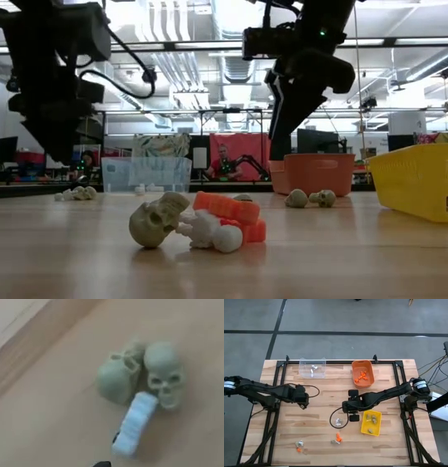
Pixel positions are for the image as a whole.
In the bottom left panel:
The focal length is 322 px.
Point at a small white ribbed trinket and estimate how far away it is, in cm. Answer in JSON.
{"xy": [136, 424], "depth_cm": 16.3}
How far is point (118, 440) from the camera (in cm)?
16.6
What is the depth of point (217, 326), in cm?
16.9
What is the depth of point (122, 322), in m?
0.178
